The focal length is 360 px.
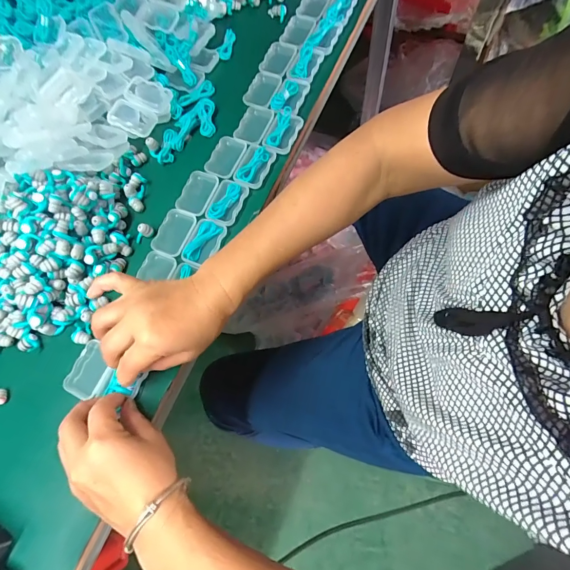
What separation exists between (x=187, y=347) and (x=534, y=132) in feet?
0.983

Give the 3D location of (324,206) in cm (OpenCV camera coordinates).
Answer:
(3.5, -7.1, 32.3)

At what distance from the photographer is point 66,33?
0.472 meters

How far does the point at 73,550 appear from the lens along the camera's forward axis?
0.323 metres

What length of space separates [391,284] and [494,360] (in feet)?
0.642

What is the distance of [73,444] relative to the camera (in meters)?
0.284

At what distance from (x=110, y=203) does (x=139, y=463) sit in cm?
29.1

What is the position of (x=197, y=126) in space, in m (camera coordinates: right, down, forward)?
(-0.115, -0.208, 0.471)

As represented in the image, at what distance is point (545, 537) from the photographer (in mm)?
195

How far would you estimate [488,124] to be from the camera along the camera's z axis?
0.804 ft

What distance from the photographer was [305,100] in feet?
1.581

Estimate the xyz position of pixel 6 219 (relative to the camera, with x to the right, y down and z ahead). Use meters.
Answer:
(-0.288, -0.068, 0.371)

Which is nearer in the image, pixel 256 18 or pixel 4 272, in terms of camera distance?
pixel 4 272

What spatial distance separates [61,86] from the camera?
435mm

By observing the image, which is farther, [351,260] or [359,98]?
[359,98]

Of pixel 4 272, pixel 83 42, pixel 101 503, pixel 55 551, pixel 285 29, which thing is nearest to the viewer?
pixel 101 503

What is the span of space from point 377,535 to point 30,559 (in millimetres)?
851

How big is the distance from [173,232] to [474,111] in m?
0.326

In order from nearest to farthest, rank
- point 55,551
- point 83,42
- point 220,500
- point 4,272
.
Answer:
point 55,551 < point 4,272 < point 83,42 < point 220,500

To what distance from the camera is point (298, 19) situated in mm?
528

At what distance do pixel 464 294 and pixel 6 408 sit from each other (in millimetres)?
458

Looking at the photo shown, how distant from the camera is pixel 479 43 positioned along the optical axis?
2.577ft

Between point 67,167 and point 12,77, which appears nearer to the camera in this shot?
point 67,167
